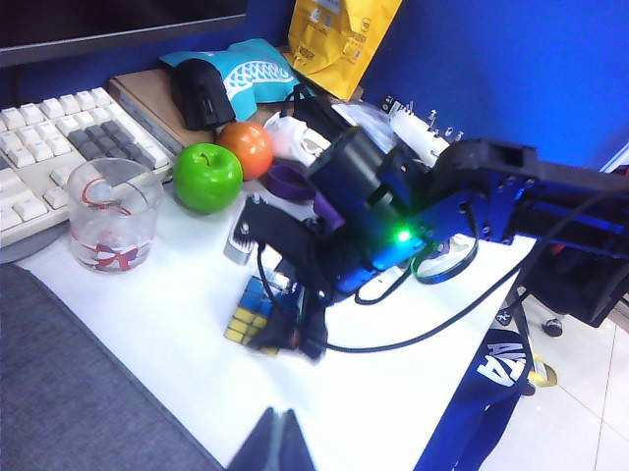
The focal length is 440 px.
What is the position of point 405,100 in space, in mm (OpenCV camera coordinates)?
(150, -248, 813)

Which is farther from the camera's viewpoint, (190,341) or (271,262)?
(271,262)

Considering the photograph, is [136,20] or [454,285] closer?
[136,20]

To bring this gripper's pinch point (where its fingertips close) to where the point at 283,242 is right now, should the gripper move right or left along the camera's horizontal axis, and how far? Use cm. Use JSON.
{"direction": "left", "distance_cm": 2.5}

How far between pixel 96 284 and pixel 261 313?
162mm

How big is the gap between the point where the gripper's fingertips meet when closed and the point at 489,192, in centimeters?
25.3

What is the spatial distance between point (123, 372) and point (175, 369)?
4.9 centimetres

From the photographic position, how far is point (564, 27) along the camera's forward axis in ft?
2.102

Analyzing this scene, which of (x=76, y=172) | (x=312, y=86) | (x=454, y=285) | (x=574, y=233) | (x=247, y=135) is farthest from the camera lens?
(x=312, y=86)

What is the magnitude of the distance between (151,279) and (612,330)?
213.7 centimetres

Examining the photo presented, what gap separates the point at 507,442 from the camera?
1.374 meters

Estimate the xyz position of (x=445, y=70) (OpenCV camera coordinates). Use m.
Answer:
(0.206, -0.280, 0.750)

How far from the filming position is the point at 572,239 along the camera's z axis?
0.311 m

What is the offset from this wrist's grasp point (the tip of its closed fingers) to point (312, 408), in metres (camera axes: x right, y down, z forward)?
(-0.001, 0.129, 0.339)

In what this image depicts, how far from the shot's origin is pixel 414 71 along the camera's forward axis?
78.0 cm

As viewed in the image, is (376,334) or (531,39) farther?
(531,39)

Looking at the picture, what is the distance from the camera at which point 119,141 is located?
1.653 ft

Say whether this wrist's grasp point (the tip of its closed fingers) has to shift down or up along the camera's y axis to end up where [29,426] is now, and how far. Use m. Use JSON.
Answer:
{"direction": "down", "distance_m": 0.098}

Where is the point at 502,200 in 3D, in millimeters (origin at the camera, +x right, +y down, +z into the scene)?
(123, -25, 306)

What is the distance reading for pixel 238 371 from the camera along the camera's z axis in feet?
1.410

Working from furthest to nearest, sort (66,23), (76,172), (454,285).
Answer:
(454,285) > (76,172) > (66,23)

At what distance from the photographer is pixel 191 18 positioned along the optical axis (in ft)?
1.534

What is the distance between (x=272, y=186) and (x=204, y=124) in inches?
4.67

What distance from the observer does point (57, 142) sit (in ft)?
1.528

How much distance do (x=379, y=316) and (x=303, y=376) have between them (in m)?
0.135

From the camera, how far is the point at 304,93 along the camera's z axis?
66.8cm

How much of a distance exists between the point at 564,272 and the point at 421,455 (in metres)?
1.128
